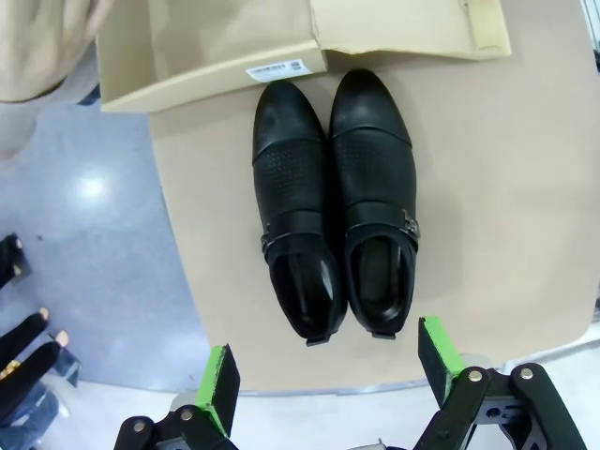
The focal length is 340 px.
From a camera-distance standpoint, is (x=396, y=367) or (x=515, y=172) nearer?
(x=515, y=172)

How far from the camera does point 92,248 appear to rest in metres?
1.478

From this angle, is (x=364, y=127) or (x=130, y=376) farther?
(x=130, y=376)

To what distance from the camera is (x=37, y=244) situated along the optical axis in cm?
153.2

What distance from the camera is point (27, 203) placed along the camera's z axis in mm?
1460

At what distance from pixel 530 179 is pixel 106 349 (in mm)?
2088

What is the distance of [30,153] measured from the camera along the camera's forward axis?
1.361 metres

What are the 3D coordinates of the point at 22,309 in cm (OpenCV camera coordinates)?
(-198.5, 45.8, 173.6)

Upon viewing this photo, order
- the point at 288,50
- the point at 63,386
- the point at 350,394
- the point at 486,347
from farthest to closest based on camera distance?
the point at 63,386, the point at 350,394, the point at 486,347, the point at 288,50

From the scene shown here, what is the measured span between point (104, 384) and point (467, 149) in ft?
7.598

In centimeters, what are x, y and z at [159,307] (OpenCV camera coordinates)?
(-71.2, 30.5, 151.9)

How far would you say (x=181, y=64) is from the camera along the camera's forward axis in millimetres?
349

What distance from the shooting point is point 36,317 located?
5.313 feet

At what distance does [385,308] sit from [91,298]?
5.809 ft

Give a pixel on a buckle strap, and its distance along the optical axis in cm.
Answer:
[409,226], 30.6 cm

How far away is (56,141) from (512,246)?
1.862m

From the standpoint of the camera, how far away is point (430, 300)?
408mm

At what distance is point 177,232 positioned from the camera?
0.423 metres
